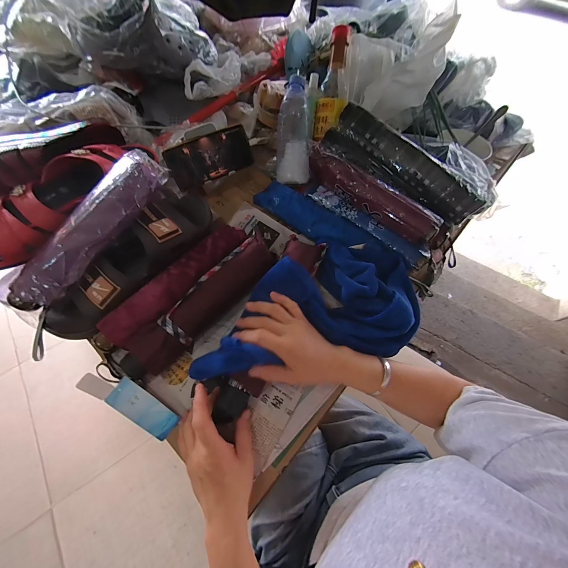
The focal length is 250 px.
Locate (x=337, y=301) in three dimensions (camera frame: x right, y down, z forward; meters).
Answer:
(0.091, 0.030, 0.421)

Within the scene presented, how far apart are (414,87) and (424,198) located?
0.208m

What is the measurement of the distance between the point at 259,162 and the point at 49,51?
18.41 inches

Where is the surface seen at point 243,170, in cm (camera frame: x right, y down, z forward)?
(-8.9, -25.1, 54.9)

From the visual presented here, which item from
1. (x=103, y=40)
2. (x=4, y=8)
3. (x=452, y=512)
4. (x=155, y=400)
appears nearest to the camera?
(x=452, y=512)

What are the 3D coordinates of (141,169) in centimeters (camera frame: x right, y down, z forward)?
(-19.3, -15.6, 33.8)

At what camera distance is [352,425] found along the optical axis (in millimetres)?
493

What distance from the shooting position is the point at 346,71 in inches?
19.10

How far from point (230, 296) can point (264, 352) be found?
0.126 meters

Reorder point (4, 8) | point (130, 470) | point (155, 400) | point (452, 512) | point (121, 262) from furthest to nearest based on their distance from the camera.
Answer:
point (130, 470) → point (4, 8) → point (121, 262) → point (155, 400) → point (452, 512)

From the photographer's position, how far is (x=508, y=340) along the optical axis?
3.938 feet

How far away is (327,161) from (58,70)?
0.587m

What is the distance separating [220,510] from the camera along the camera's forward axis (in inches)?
10.62

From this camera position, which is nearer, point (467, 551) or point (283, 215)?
point (467, 551)

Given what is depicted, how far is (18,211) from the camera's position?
0.332 metres

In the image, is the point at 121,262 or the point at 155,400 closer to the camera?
the point at 155,400

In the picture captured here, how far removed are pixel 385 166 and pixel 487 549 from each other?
500mm

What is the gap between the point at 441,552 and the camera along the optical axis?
0.659 feet

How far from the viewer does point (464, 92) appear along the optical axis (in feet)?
1.733

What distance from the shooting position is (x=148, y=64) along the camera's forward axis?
0.486 metres

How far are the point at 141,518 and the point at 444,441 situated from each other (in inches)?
42.12

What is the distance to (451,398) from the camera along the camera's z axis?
0.331m

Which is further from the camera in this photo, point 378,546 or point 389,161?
point 389,161
